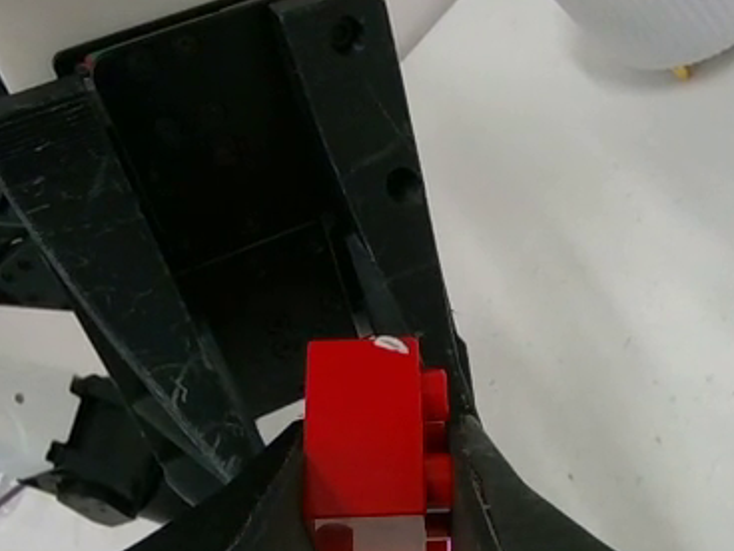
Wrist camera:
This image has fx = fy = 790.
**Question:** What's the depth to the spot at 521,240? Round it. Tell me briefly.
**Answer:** 49 centimeters from the camera.

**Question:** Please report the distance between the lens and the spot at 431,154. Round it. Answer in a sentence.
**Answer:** Its depth is about 61 centimeters.

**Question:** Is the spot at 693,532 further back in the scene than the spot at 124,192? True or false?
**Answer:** true

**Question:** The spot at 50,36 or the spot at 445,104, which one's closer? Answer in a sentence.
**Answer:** It's the spot at 50,36.

